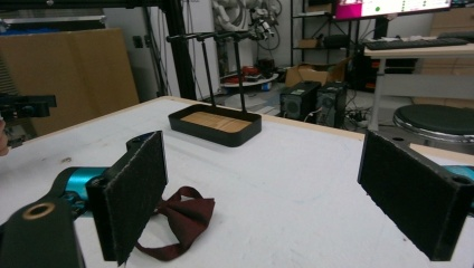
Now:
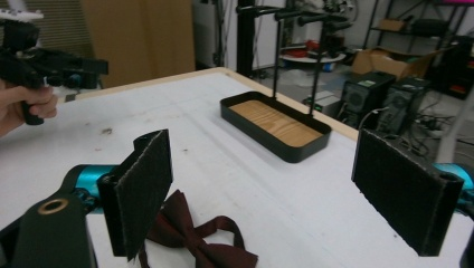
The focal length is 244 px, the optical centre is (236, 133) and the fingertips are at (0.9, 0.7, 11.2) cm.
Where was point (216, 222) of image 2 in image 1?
[180, 192]
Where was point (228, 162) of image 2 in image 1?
[183, 157]
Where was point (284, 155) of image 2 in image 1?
[227, 142]
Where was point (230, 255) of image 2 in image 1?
[193, 204]
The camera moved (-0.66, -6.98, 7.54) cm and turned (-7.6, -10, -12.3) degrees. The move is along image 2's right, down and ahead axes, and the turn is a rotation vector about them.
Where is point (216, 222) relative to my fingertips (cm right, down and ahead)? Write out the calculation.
Same point in image 1: (180, 192)
Lens distortion: small
With the camera's turn undone = (180, 192) rotated by (7.6, 10, 12.3) degrees = (217, 150)
Disparity in y = 150 - 222 = -72 px
Pixels from centre = 150 - 133 = 17 px
Depth = (focal length * move down - pixels from centre * move ahead) / disparity = (244 * (-6.98) - 17 * 7.54) / (-72) = (-1703.12 - 128.18) / (-72) = -1831.3 / (-72) = 25.4 cm
Right of the camera = (x - centre x) * depth / focal length = (216 - 236) * 25.4 / 244 = -2.1 cm
Down from the camera = (y - centre y) * depth / focal length = (222 - 133) * 25.4 / 244 = 9.3 cm
From the fingertips = (right, down, depth) - fingertips = (-2.1, 9.3, 25.4) - (0.9, 0.7, 11.2) = (-3.0, 8.6, 14.2) cm
Between the fingers? no
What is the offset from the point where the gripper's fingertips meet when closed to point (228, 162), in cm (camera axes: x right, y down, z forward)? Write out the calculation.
Same point in image 1: (183, 157)
Lens distortion: small
With the camera's turn undone = (183, 157) rotated by (7.6, 10, 12.3) degrees = (226, 117)
Disparity in y = 117 - 162 = -45 px
Pixels from centre = 117 - 133 = -16 px
Depth = (focal length * move down - pixels from centre * move ahead) / disparity = (244 * (-6.98) - (-16) * 7.54) / (-45) = (-1703.12 - (-120.64)) / (-45) = -1582.48 / (-45) = 35.2 cm
Right of the camera = (x - centre x) * depth / focal length = (228 - 236) * 35.2 / 244 = -1.2 cm
Down from the camera = (y - centre y) * depth / focal length = (162 - 133) * 35.2 / 244 = 4.2 cm
From the fingertips = (right, down, depth) - fingertips = (-1.2, 4.2, 35.2) - (0.9, 0.7, 11.2) = (-2.1, 3.5, 24.0) cm
Between the fingers? no
